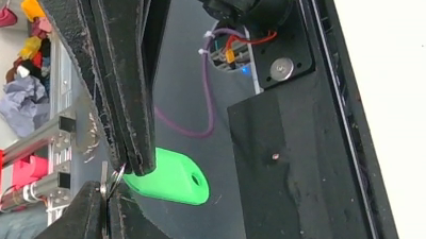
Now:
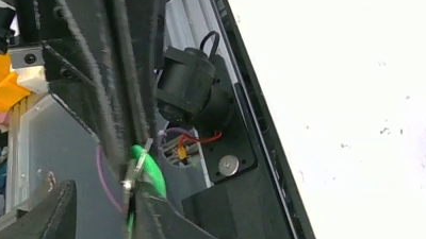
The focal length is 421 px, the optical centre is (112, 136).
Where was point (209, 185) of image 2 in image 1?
[258, 91]
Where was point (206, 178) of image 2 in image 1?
[255, 84]
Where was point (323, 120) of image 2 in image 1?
[401, 15]
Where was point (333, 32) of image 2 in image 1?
out of view
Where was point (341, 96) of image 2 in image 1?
out of view
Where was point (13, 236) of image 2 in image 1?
on the gripper
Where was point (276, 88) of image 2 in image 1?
out of view
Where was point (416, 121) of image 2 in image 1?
out of view
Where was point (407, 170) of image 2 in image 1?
out of view
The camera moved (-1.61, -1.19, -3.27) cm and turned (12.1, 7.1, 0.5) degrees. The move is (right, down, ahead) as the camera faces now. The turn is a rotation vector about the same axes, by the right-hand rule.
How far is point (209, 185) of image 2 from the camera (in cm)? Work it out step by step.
In image 1: (258, 91)
Lens distortion: small
Without the rotation = (258, 91) rotated by (-12.1, -7.1, -0.5) degrees = (201, 179)
Disparity in x = 201 − 209 = -8 px, too small to triangulate
Depth ≈ 58.8 cm
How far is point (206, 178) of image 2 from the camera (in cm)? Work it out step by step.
In image 1: (255, 84)
Lens distortion: small
Without the rotation = (255, 84) rotated by (-12.1, -7.1, -0.5) degrees = (198, 173)
Disparity in x = 198 − 206 = -8 px, too small to triangulate
Depth ≈ 59.5 cm
